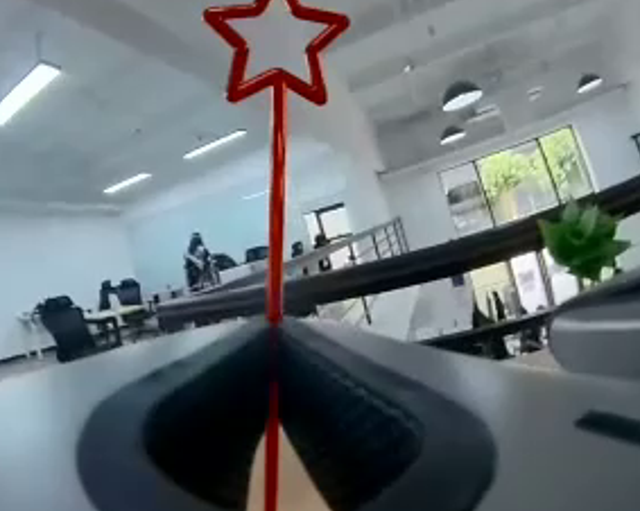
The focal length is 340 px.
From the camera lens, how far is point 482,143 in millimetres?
5828

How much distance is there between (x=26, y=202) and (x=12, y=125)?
171.3 cm

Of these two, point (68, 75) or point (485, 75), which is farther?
point (485, 75)

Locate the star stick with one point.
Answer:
(277,163)

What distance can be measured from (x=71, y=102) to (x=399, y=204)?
5.50 m

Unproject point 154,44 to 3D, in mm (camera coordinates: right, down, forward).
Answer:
(-725, -905, 1186)

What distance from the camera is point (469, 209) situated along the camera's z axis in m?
5.94

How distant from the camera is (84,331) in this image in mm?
3249

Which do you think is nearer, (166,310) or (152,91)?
(166,310)

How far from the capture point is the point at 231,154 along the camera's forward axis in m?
5.69

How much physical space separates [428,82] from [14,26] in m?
6.04

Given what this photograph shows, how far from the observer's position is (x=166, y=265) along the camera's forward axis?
5910 mm

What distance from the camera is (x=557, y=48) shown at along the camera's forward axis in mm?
5037

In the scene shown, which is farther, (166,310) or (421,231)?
(421,231)

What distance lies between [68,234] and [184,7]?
234.39 inches

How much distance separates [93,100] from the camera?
3456mm

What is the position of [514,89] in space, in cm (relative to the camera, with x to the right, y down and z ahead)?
(374.6, -282.8, 554.0)

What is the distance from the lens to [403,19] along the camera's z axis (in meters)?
3.58
